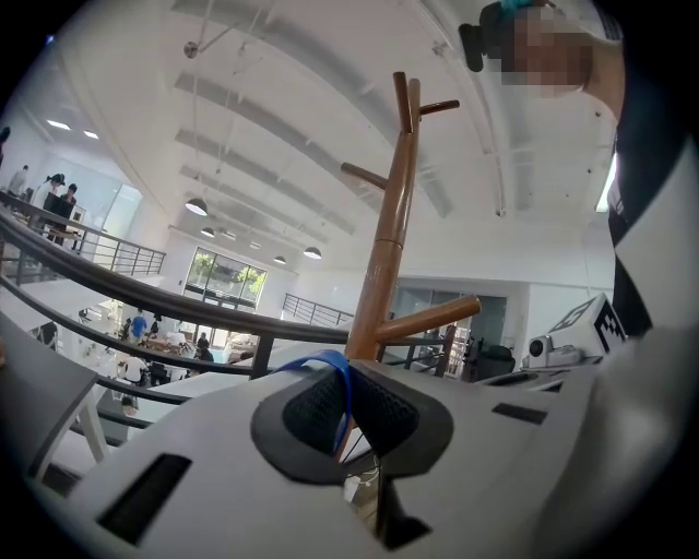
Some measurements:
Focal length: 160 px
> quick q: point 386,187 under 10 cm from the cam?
no
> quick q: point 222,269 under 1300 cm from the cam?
yes
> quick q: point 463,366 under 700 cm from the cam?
yes
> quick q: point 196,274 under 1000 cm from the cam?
yes
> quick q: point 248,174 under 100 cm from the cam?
no
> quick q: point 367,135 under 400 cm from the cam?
yes
